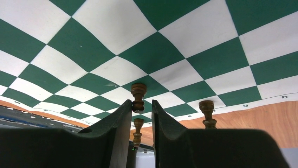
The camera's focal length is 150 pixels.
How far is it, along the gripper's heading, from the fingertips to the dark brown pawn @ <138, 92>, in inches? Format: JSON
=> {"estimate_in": 0.3}
